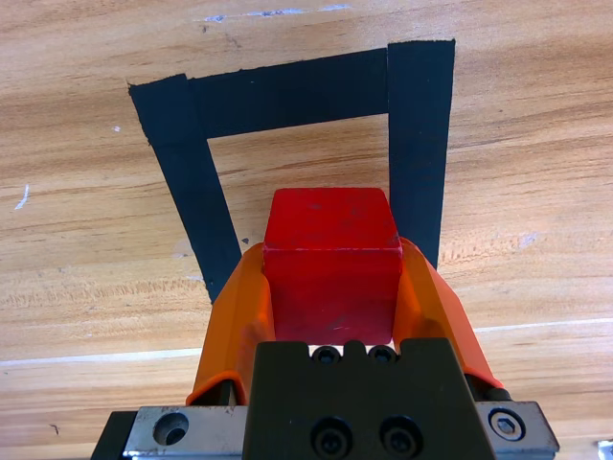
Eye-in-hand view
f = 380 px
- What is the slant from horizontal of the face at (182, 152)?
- 1 degree.
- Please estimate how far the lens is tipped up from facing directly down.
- 35 degrees.
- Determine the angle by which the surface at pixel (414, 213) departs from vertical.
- 90 degrees.
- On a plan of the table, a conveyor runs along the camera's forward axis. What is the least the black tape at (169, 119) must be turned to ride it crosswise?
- 82 degrees.
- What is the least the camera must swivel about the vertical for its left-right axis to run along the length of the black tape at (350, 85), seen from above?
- 9 degrees.
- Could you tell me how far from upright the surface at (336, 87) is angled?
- 90 degrees.
